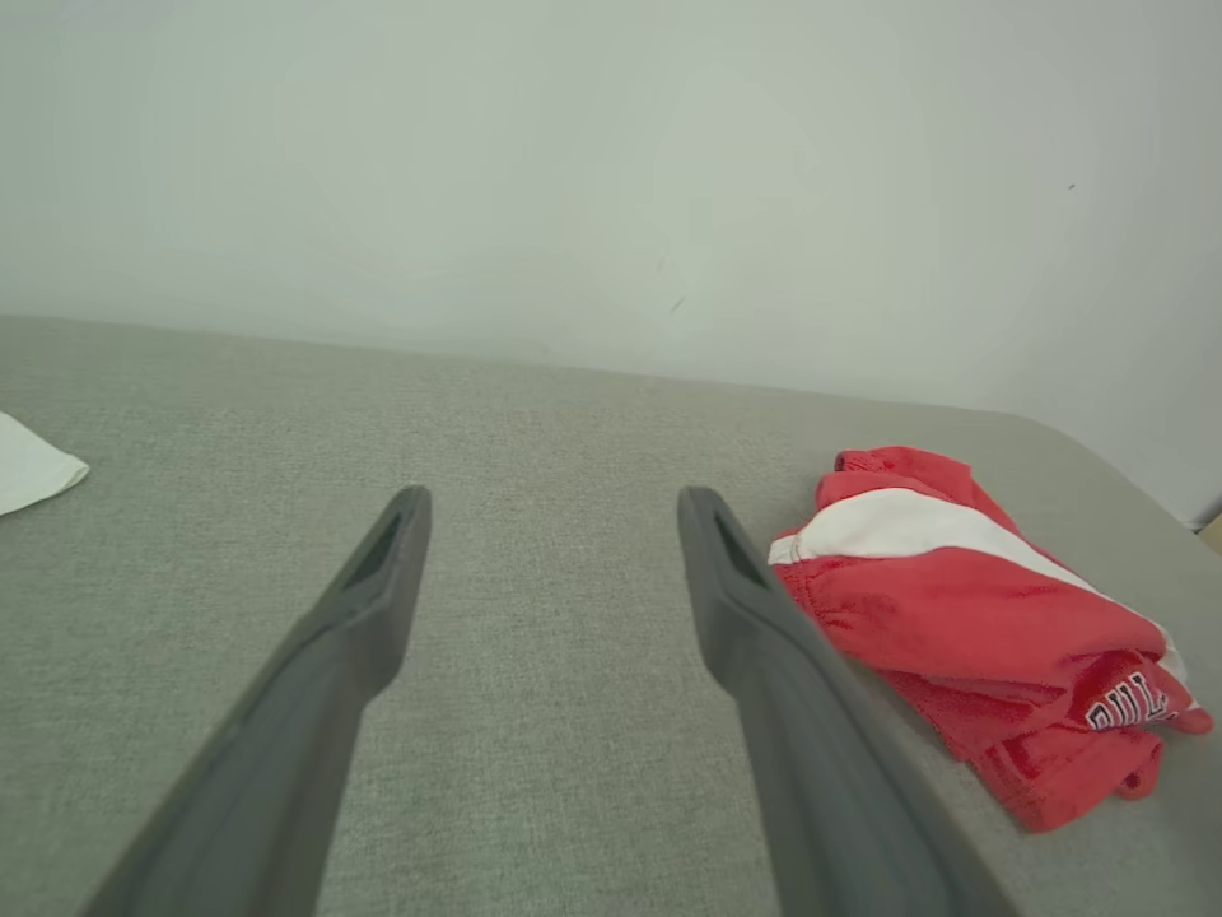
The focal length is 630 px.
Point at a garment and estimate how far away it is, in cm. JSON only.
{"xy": [1032, 666], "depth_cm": 21.6}
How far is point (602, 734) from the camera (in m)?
0.22
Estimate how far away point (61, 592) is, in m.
0.21
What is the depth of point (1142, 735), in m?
0.25
